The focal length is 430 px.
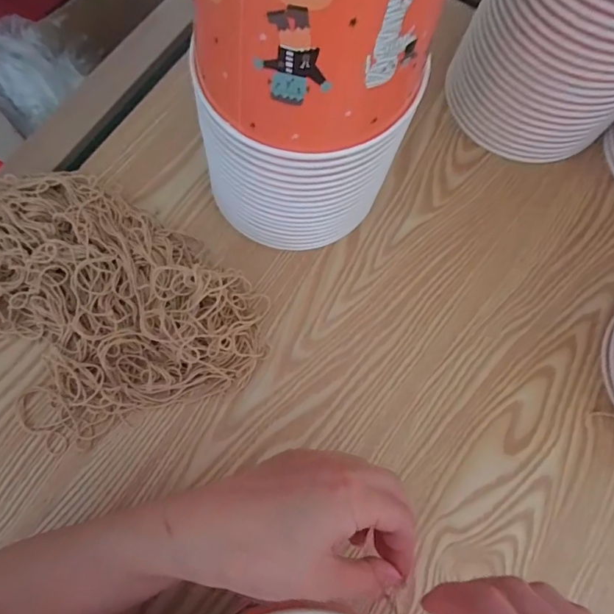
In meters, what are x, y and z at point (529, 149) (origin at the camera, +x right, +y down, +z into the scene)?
(0.209, -0.147, 0.466)

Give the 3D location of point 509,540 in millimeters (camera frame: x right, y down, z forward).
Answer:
(163, 194, 358)

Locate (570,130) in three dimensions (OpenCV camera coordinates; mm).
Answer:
(235, -156, 447)

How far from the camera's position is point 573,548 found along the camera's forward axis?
361 millimetres

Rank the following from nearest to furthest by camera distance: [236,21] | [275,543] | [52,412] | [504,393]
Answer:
[275,543]
[236,21]
[52,412]
[504,393]

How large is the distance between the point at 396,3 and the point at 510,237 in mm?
276

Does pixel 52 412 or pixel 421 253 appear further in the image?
pixel 421 253

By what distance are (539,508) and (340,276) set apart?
25.9 cm

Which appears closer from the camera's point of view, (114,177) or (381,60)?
(381,60)

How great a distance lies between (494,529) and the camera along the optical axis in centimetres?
36.0

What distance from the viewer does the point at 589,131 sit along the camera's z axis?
453mm

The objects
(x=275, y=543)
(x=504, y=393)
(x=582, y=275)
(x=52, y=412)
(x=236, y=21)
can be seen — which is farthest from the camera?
(x=582, y=275)

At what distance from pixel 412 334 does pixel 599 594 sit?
25.0 centimetres

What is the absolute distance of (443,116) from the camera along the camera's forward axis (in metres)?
0.48

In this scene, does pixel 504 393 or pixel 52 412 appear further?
pixel 504 393

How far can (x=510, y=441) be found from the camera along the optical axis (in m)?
0.39

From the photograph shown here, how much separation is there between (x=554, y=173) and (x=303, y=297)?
281 mm

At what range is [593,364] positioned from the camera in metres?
0.41

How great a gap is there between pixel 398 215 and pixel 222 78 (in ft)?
0.74

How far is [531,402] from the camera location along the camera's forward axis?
1.301 feet

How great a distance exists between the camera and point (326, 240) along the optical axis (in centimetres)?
42.3

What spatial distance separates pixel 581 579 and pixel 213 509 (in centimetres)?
33.4

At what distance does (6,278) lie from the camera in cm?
35.1
